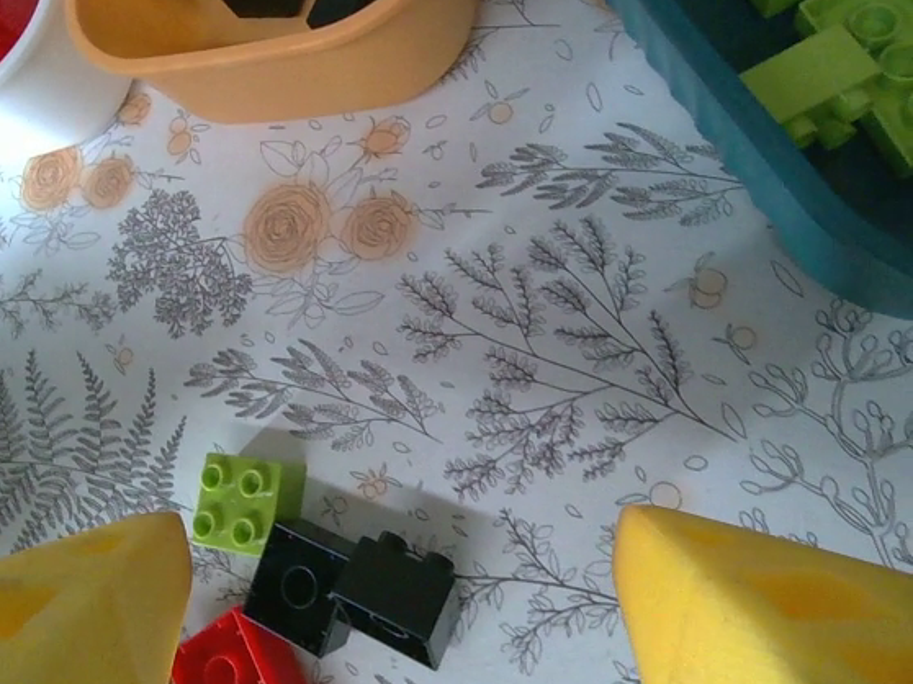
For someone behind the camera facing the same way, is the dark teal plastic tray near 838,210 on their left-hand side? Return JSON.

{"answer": "no"}

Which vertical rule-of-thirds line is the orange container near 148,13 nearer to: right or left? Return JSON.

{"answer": "left"}

